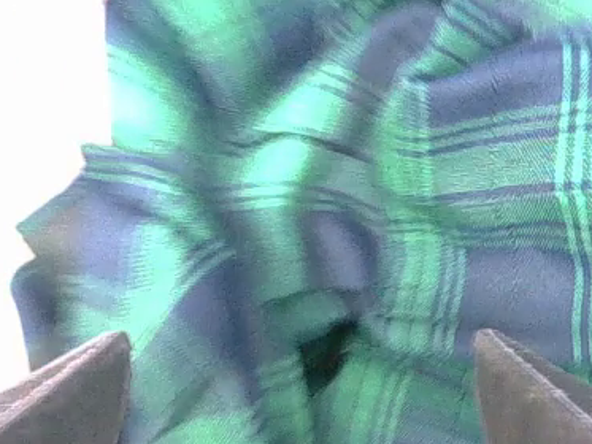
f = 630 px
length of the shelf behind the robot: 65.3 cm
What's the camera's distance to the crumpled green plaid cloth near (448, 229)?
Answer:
23.2 cm.
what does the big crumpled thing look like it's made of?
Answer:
it looks like it's made of soft woven fabric.
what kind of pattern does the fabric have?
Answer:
a plaid pattern
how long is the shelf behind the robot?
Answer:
65.3 cm
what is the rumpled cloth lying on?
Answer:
a white surface
